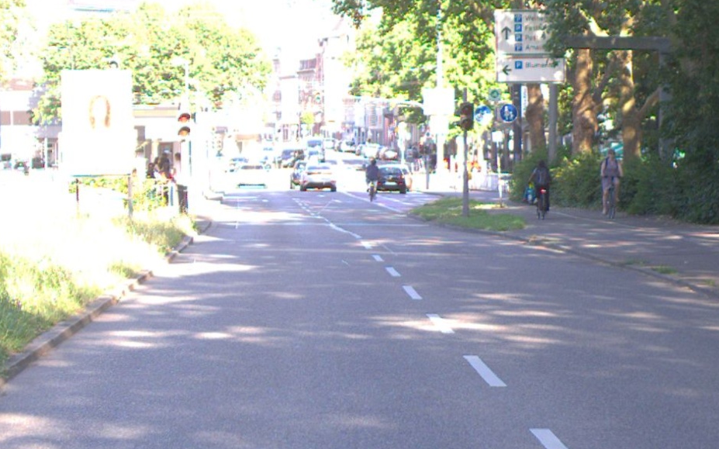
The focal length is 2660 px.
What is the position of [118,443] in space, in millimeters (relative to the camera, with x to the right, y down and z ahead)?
(-1307, 1182, 14412)

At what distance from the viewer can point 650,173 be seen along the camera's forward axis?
241 ft

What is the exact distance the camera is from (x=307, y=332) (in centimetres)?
2396

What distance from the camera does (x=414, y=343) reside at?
73.4 ft

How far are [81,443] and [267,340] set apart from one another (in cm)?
839

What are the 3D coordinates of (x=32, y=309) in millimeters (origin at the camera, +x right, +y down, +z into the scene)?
(-2585, 672, 20969)

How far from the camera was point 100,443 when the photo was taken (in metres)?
14.4

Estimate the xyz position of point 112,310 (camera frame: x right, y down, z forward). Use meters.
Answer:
(-2.41, 0.83, 25.92)

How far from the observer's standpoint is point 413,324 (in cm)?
2503

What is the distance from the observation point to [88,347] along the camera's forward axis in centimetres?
2171

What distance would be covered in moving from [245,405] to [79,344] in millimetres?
5388

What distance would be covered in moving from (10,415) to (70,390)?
194 cm

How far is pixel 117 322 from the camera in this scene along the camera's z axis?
82.5 ft

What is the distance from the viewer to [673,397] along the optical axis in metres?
17.6

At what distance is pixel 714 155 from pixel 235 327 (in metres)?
38.1

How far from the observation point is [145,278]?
32.1 metres

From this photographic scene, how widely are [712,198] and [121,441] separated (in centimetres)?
4939
